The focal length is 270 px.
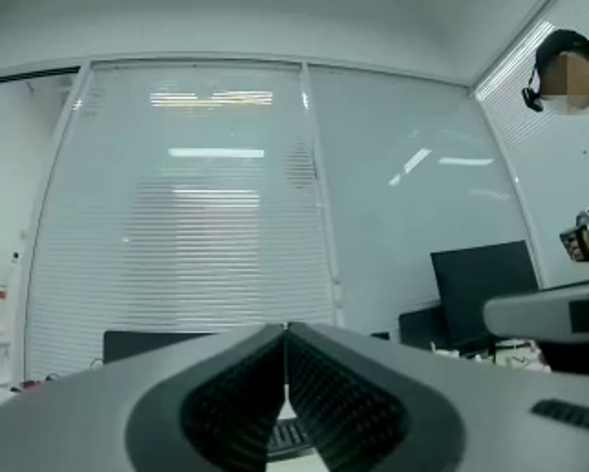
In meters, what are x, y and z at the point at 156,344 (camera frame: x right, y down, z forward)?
(-0.466, 0.387, 0.872)

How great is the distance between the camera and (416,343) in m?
1.02

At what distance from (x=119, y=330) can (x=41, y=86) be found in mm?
1442

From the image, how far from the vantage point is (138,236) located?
990 mm

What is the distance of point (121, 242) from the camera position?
0.97 meters

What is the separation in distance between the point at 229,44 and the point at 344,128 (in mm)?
819

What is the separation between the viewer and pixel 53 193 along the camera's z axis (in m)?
0.94

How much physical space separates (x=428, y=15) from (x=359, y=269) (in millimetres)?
2244

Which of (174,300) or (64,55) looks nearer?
(174,300)

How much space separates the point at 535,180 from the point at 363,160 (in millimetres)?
1068

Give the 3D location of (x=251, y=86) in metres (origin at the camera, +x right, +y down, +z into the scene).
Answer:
(-0.222, -0.776, 1.288)

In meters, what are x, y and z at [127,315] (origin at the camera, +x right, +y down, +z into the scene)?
(-0.605, 0.309, 0.911)

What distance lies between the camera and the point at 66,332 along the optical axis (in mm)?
837

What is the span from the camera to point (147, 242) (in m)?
0.99

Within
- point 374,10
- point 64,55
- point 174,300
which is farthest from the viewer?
point 374,10

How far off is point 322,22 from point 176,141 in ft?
4.19

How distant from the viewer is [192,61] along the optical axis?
4.050ft

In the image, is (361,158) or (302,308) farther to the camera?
(361,158)

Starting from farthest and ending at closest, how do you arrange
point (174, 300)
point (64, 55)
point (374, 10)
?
point (374, 10)
point (64, 55)
point (174, 300)

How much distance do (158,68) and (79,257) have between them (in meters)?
1.05

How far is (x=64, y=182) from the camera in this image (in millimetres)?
967

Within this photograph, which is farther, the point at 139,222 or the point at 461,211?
the point at 461,211

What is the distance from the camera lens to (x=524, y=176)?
53.58 inches
